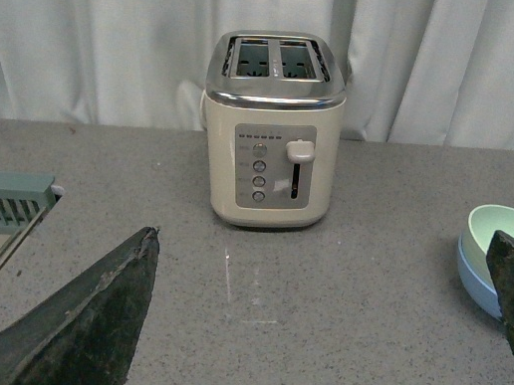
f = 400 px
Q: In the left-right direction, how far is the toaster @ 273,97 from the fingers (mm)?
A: 19 mm to the left
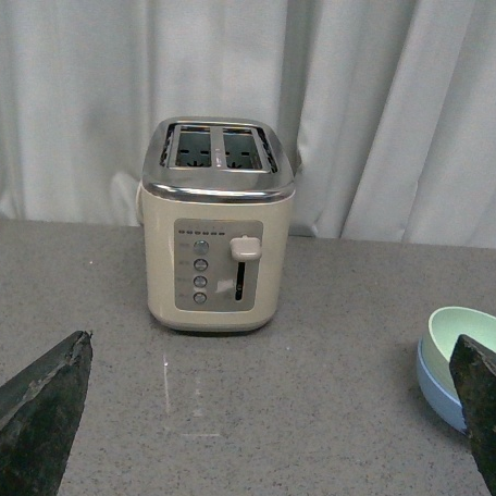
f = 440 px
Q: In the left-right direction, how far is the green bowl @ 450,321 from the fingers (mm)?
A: 216 mm to the right
